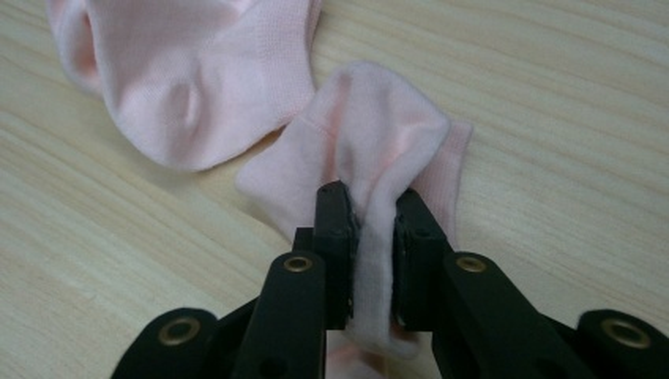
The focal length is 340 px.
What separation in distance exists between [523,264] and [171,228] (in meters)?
0.120

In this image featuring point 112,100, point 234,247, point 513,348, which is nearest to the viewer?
point 513,348

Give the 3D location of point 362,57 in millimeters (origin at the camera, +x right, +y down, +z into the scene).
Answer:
(12, -54, 140)

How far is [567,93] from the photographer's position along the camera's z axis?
0.426 ft

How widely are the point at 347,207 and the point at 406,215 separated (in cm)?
1.5

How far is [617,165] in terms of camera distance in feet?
0.394

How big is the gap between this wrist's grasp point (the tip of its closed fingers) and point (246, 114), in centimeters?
4.9

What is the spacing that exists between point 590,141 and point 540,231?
4.1 cm

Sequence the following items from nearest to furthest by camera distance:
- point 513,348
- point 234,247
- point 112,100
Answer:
point 513,348, point 112,100, point 234,247

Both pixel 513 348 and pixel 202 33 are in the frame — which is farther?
pixel 202 33

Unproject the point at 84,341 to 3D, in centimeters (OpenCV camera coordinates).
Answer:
(-8.1, 5.0, 11.1)

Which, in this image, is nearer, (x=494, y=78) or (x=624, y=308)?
(x=624, y=308)

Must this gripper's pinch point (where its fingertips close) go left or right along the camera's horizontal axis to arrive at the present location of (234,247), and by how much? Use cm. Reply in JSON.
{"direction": "left", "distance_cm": 4.3}

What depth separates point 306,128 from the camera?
105 millimetres

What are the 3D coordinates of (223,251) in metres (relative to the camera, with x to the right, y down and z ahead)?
(-0.038, 0.022, 0.118)

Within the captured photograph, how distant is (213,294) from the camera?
0.113 meters

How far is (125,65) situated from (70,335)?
0.291 feet

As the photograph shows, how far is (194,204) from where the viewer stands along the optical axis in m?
0.124

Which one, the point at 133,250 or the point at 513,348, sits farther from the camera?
the point at 133,250

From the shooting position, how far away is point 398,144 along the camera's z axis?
0.095 m

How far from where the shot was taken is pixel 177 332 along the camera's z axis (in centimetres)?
5.8

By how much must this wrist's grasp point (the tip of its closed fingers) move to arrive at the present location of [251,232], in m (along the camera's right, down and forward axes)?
(-0.037, 0.009, 0.007)

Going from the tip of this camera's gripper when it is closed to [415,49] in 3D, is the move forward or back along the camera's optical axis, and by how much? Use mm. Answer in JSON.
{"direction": "forward", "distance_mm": 27}

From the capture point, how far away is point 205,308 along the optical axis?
0.368 feet

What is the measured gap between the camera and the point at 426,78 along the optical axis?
0.444ft

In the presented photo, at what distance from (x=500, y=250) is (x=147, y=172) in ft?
0.423

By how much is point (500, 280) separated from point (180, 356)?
2.25 inches
